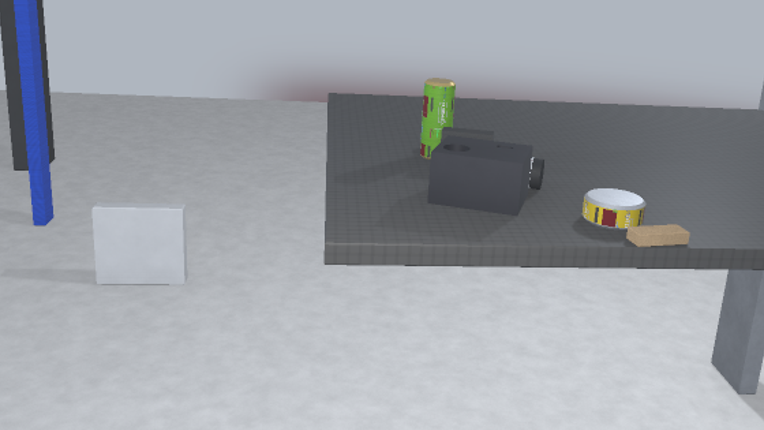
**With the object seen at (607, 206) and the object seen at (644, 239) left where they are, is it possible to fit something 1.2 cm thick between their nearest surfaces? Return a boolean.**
True

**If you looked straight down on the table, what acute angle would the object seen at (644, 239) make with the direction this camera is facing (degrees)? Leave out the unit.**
76

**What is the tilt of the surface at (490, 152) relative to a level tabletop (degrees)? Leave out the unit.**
0

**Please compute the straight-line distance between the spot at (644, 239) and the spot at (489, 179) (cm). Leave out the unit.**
22.6

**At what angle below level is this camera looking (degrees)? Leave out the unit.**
20

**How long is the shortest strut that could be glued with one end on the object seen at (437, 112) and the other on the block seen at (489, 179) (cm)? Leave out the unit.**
12.1

